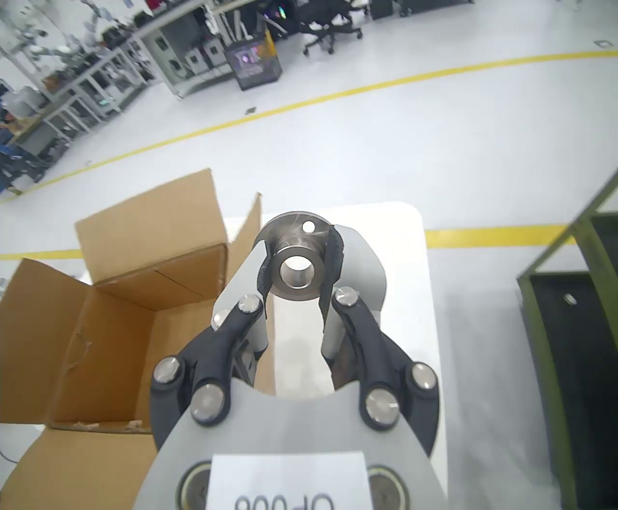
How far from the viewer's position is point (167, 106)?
3306 mm

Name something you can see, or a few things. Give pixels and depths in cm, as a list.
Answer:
- box (121, 299): 44.9 cm
- steel flanged bushing (294, 250): 12.1 cm

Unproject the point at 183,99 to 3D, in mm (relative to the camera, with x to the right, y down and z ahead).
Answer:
(-1721, -2105, 3223)

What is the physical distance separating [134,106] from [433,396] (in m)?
5.55

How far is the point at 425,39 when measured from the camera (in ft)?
6.98

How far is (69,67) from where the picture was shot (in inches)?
130.13

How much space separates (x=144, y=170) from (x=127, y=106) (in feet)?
9.47

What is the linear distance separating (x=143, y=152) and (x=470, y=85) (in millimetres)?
3325

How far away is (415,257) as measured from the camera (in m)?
0.41

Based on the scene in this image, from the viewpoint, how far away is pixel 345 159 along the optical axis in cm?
155.8

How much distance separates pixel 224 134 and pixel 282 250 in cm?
252.6

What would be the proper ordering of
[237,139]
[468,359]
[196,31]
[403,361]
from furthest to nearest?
[196,31] → [237,139] → [468,359] → [403,361]

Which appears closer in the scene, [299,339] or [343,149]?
[299,339]

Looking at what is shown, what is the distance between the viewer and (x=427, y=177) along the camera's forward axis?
1281 mm

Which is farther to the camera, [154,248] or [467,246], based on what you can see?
[467,246]

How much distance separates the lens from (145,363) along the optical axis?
1.531ft

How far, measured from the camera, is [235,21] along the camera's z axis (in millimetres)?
2382

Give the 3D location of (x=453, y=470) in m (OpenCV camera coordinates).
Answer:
(0.462, 0.686, 0.628)
